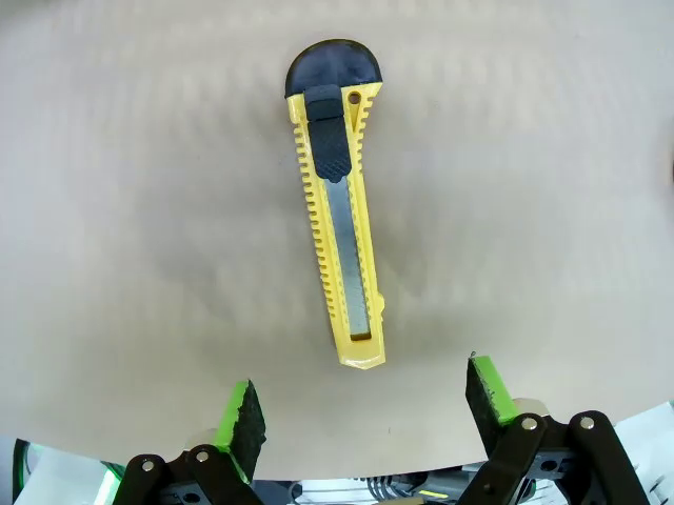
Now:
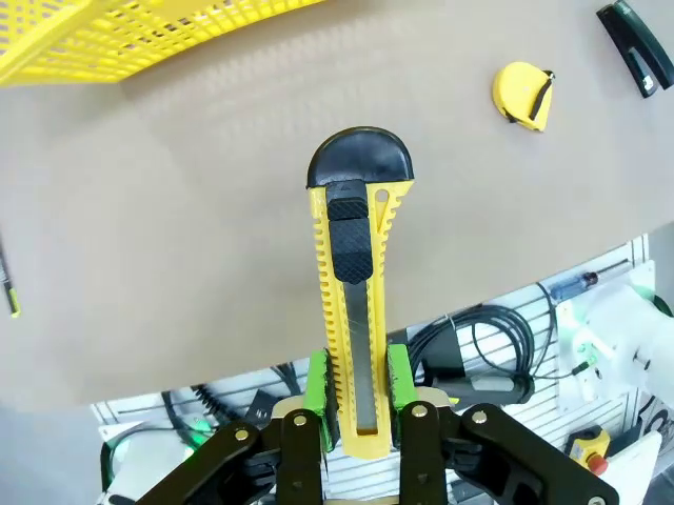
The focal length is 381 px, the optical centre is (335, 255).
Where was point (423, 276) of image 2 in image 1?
hidden
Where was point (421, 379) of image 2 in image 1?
hidden
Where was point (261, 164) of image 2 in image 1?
[249, 170]
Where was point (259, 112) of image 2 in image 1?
[271, 55]
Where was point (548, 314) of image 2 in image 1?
hidden
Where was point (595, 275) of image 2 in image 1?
hidden
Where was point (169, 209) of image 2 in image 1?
[66, 213]
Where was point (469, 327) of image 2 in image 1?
hidden
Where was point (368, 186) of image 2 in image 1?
moved
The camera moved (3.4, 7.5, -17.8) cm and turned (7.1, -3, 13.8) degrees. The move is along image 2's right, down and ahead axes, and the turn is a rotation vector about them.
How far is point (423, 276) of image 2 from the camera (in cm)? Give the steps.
Same point in image 1: hidden, so can't triangulate
Estimated depth ≈ 36.4 cm
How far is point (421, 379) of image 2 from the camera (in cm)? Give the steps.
Same point in image 1: hidden, so can't triangulate
Estimated depth ≈ 52.2 cm
